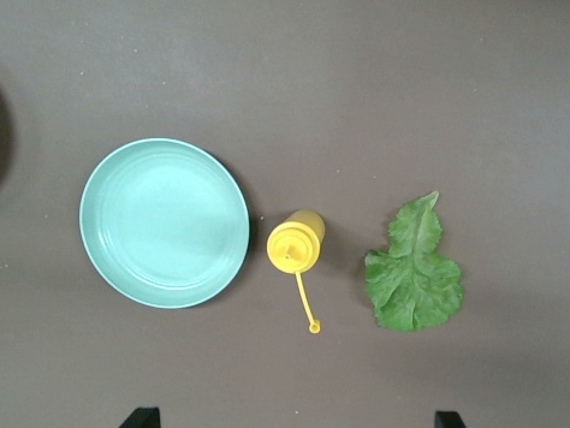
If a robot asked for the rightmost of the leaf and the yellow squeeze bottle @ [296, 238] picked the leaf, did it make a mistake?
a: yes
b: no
b

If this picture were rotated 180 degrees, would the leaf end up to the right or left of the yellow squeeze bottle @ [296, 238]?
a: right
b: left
b

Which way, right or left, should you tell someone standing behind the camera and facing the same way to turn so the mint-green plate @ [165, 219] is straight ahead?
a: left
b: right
a

